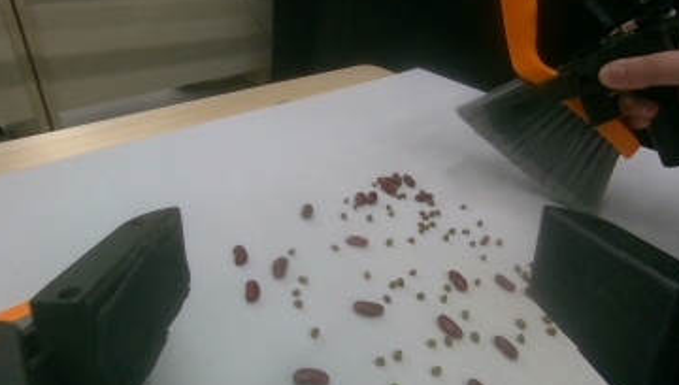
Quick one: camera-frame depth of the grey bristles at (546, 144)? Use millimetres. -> Roughly 358 mm.
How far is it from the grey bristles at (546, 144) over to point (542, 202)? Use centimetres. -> Roughly 5.2 cm.
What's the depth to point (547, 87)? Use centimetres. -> Roughly 32.5 cm.
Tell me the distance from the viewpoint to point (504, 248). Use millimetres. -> Roughly 310 mm.
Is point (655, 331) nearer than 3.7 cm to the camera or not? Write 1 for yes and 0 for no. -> 0
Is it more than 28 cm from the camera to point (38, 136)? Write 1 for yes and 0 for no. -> 1
